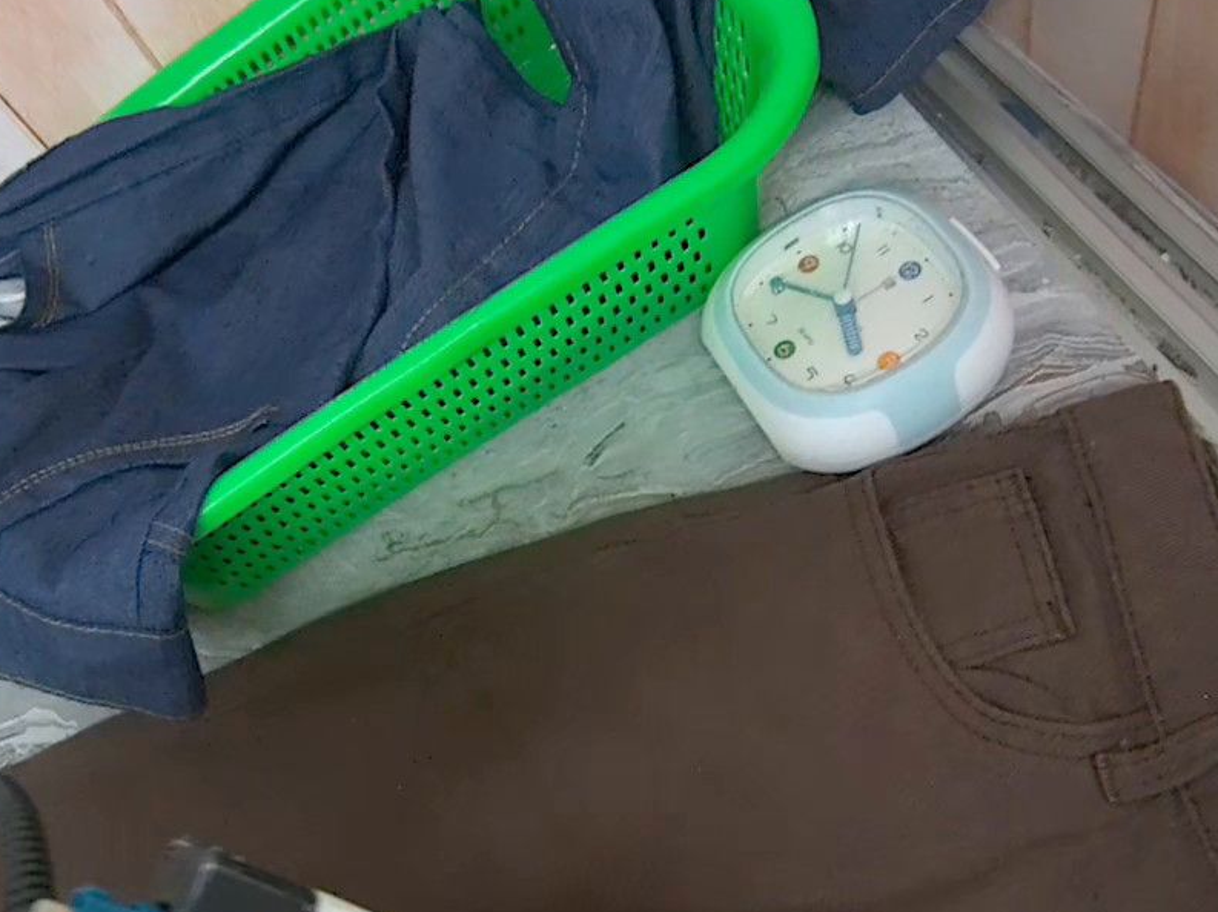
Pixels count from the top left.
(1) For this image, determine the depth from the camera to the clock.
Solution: Its depth is about 38.1 cm.
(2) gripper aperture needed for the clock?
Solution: About 9.5 cm, judging by the image.
